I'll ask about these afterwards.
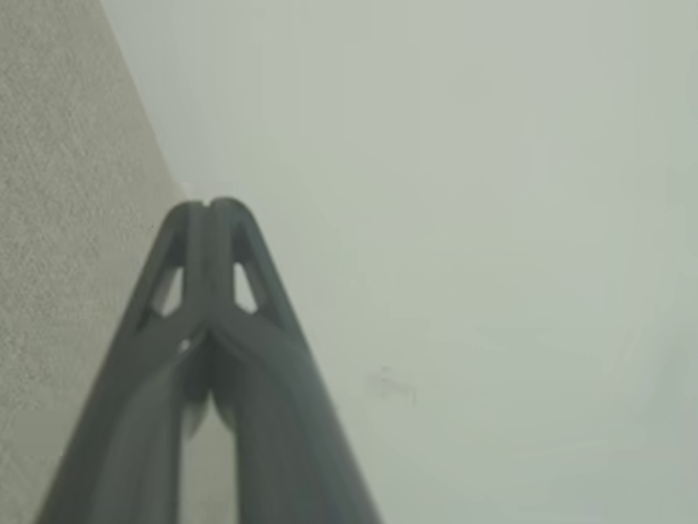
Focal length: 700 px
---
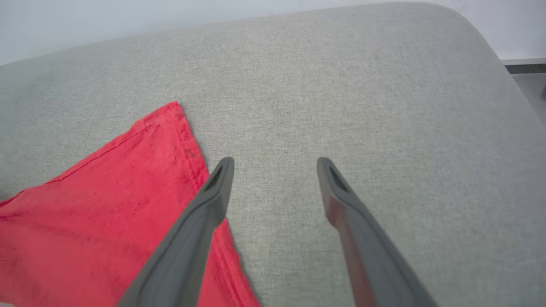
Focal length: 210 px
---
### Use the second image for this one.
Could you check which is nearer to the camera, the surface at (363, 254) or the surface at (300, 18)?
The surface at (363, 254)

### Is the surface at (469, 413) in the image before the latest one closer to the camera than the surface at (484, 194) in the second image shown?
No

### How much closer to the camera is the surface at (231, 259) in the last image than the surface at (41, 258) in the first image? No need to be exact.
10 cm

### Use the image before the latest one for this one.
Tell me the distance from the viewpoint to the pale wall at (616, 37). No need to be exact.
66 cm

